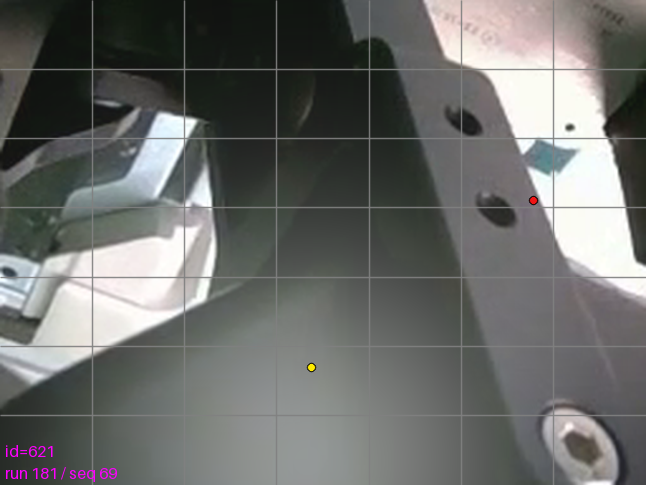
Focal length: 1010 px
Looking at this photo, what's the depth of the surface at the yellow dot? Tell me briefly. 0.075 m, roughly.
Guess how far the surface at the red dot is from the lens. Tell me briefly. About 0.086 m.
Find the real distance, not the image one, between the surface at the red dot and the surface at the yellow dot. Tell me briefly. Somewhere around 0.025 m.
